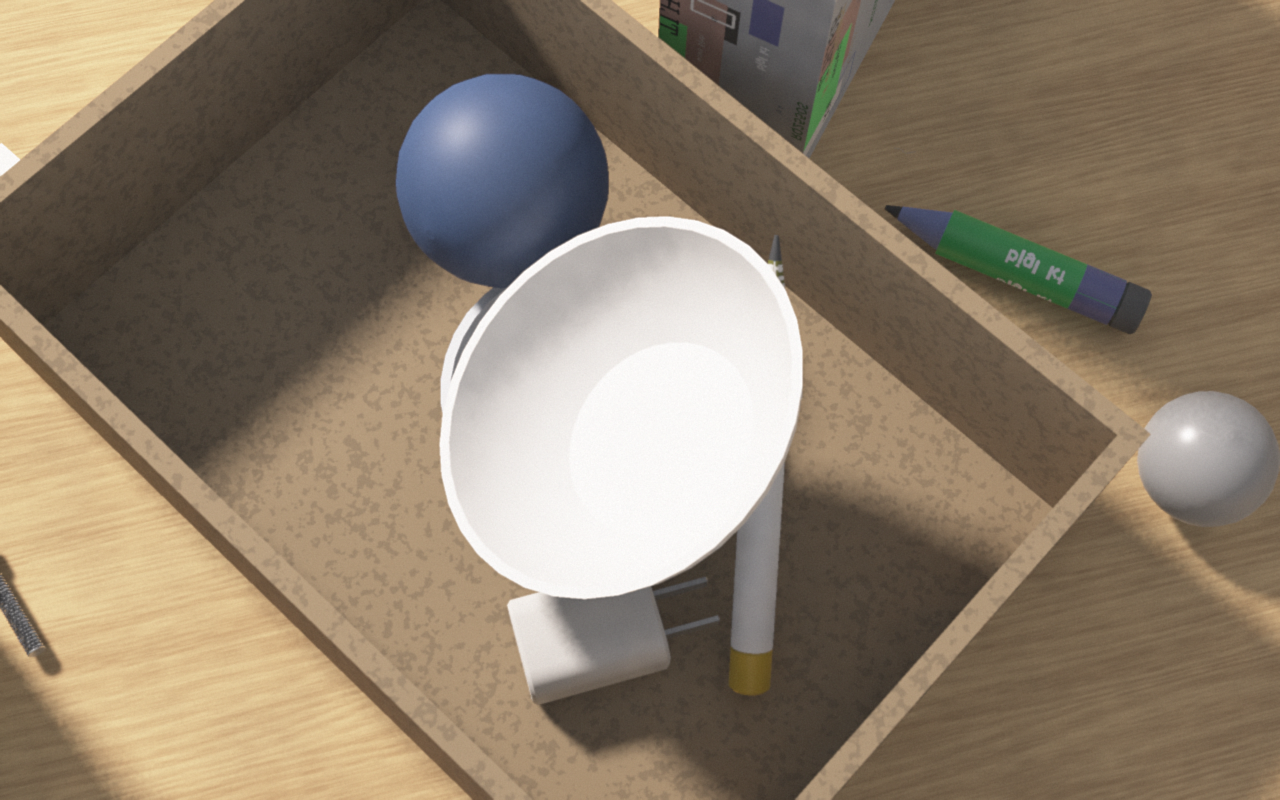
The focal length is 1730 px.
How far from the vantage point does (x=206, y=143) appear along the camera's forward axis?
57.8 centimetres

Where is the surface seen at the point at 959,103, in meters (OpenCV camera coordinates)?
(0.114, -0.106, 0.617)

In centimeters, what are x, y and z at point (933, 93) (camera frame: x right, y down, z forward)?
(10.5, -10.9, 61.8)

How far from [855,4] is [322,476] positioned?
0.226 m

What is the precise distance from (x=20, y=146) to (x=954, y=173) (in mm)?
326

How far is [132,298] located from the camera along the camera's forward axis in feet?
1.905

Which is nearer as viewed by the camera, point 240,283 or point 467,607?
point 467,607

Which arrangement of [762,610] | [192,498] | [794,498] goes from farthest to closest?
[794,498] → [762,610] → [192,498]

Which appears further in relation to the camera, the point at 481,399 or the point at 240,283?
the point at 240,283

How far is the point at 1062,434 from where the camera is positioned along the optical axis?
1.696ft

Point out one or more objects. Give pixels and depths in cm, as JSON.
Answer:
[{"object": "plug", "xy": [594, 639], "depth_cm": 51.9}, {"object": "ball", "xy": [500, 177], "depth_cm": 51.2}]

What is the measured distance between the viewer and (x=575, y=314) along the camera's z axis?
20.76 inches

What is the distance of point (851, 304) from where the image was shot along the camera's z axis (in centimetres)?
55.9

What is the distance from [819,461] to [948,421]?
0.045m

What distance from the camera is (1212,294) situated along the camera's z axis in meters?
0.591

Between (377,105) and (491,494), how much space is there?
0.562 ft

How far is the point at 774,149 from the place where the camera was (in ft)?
1.718

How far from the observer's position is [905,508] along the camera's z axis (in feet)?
1.833
